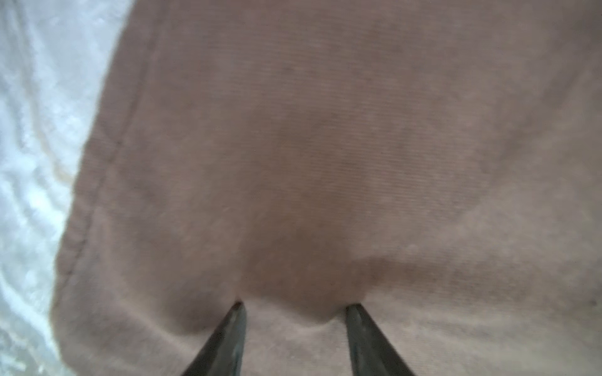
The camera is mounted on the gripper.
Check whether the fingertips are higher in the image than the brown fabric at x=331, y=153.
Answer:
no
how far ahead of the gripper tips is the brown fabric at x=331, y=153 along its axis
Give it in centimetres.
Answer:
1.9 cm
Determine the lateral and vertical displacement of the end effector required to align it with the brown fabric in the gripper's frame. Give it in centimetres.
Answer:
right: 1.5 cm / up: 6.4 cm
